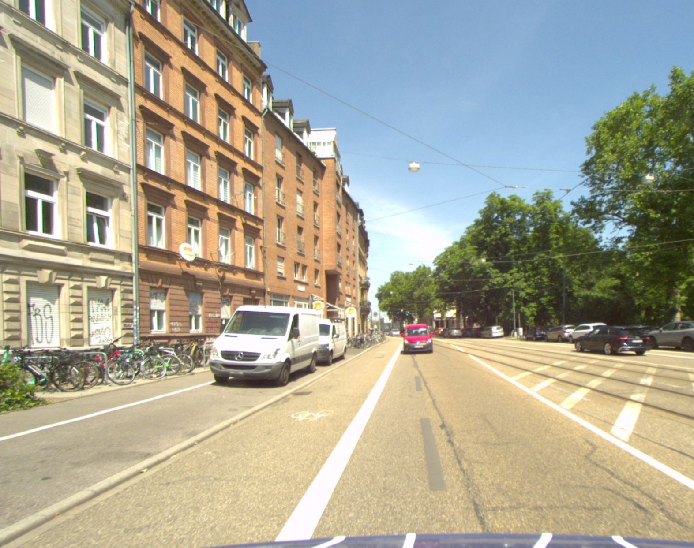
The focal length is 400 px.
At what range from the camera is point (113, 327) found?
1712 cm

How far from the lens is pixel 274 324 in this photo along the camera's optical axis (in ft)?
43.2

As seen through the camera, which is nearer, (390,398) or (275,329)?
(390,398)

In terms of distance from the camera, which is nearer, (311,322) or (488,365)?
(311,322)

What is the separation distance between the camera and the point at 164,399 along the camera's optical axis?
32.9 feet

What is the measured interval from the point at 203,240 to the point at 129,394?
1209cm

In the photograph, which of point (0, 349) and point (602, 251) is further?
point (602, 251)

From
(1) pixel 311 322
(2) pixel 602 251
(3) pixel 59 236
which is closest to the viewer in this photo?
(1) pixel 311 322

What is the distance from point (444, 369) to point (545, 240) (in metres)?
43.0

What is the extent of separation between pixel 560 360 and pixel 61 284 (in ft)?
64.7

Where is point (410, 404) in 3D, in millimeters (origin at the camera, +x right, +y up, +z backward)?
(1457, -2915, -8538)

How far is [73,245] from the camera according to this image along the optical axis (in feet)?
53.0

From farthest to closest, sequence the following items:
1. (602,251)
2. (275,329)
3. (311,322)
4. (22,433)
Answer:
(602,251) → (311,322) → (275,329) → (22,433)

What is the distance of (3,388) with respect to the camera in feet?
28.2

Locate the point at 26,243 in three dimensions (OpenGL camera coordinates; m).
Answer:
(-9.91, 0.79, -14.93)

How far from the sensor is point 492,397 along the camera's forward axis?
895 cm

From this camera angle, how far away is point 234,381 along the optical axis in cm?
1073

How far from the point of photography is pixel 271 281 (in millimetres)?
27106

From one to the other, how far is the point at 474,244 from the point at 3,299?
52.3 meters

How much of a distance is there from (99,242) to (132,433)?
41.2 ft

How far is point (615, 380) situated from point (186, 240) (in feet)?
62.3

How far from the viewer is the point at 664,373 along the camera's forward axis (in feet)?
37.5

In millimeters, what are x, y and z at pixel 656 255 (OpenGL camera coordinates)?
(23225, 1521, -27161)
